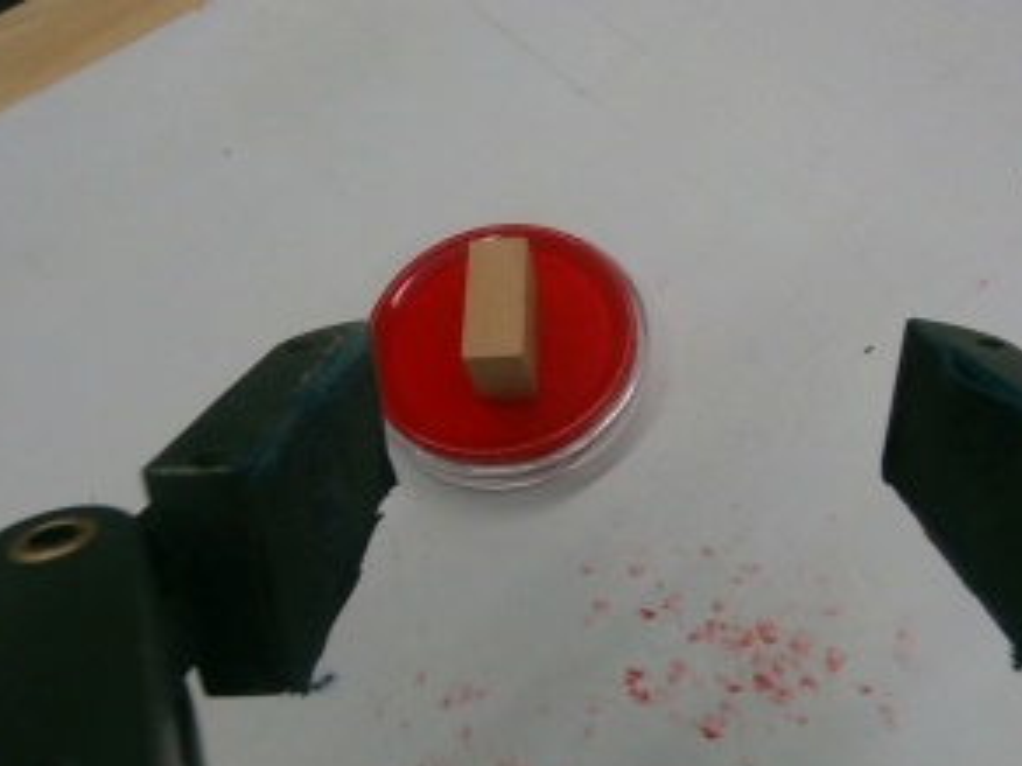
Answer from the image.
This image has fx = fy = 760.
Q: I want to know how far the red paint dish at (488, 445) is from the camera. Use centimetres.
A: Close to 19.4 centimetres.
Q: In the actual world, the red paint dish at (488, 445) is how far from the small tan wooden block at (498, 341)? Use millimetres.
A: Estimated: 29 millimetres.
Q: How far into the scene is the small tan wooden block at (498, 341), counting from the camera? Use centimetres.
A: About 18.0 centimetres from the camera.
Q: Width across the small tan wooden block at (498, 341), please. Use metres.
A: Around 0.016 metres across.
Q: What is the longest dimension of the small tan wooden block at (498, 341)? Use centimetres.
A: Looks like 4.0 centimetres.
